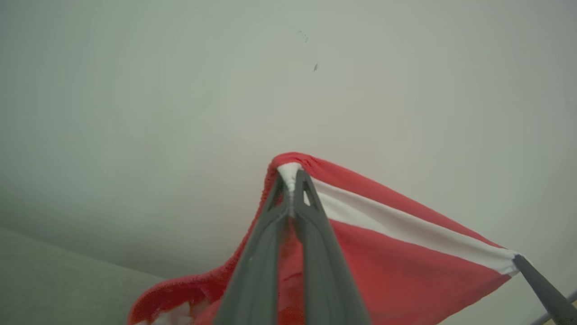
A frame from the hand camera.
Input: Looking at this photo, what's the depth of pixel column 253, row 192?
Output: 0.339 m
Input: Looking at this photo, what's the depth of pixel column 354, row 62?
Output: 0.284 m
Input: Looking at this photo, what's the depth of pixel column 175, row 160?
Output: 0.292 m
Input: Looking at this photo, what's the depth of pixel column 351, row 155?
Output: 0.342 m
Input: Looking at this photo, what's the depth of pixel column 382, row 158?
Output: 0.356 m
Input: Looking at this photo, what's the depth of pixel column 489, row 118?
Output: 0.373 m
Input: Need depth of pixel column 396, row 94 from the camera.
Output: 0.313 m
